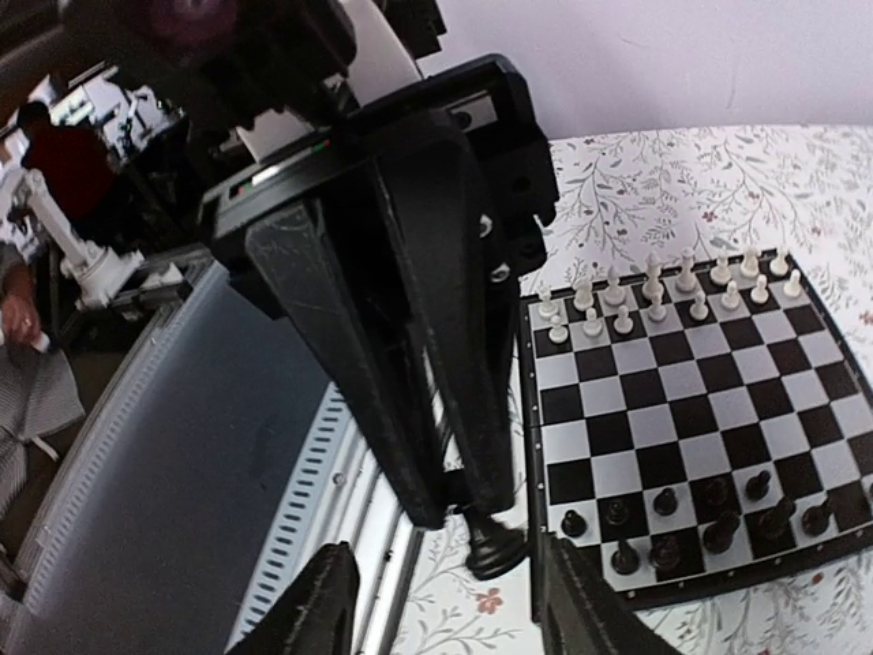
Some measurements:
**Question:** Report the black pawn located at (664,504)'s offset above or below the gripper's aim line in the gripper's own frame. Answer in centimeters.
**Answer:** down by 12.3 cm

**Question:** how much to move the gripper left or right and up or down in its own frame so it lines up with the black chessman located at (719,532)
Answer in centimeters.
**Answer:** right by 16.8 cm, then down by 12.2 cm

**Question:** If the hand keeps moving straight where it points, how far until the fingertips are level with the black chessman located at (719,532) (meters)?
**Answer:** 0.088 m

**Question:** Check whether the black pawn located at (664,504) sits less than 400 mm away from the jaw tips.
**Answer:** yes

